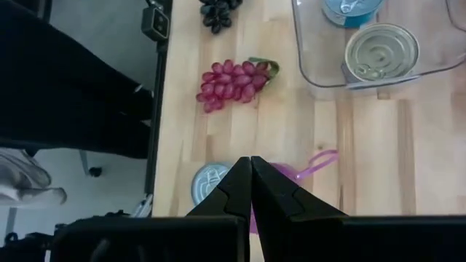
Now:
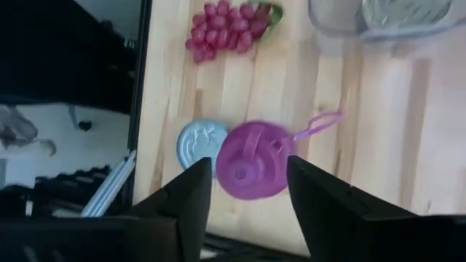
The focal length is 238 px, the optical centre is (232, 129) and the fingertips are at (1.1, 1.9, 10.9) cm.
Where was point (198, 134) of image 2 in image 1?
[210, 176]
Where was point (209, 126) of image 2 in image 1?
[220, 169]
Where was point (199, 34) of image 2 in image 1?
[208, 88]
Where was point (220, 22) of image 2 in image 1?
[226, 78]
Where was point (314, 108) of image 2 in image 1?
[314, 147]
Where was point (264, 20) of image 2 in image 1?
[263, 74]
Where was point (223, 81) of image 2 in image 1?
[231, 127]
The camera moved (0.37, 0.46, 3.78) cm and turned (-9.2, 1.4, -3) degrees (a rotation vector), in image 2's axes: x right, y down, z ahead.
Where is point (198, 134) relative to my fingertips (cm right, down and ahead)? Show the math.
Same point in image 1: (210, 176)
Lens distortion: small
Corrected for the turn = (210, 176) rotated by (9.2, -1.4, 3) degrees = (203, 136)
Disparity in x = 203 − 198 = 5 px, too small to triangulate
Depth by eye ≈ 33.8 cm
Right of the camera = (x − centre x) × depth ÷ focal length = (198 − 232) × 33.8 ÷ 238 = -4.8 cm
Down from the camera = (y − centre y) × depth ÷ focal length = (134 − 129) × 33.8 ÷ 238 = 0.7 cm
Offset = (right, down, depth) − fingertips = (-4.8, 0.7, 33.8) − (1.1, 1.9, 10.9) = (-5.9, -1.2, 22.9) cm
Is that point where the fingertips would close? no
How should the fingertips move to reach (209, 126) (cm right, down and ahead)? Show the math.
Same point in image 1: (220, 169)
Lens distortion: small
Corrected for the turn = (220, 169) rotated by (9.2, -1.4, 3) degrees = (213, 130)
Disparity in x = 213 − 209 = 4 px, too small to triangulate
Depth by eye ≈ 33.5 cm
Right of the camera = (x − centre x) × depth ÷ focal length = (209 − 232) × 33.5 ÷ 238 = -3.2 cm
Down from the camera = (y − centre y) × depth ÷ focal length = (126 − 129) × 33.5 ÷ 238 = -0.4 cm
Offset = (right, down, depth) − fingertips = (-3.2, -0.4, 33.5) − (1.1, 1.9, 10.9) = (-4.3, -2.3, 22.6) cm
Is that point where the fingertips would close? no
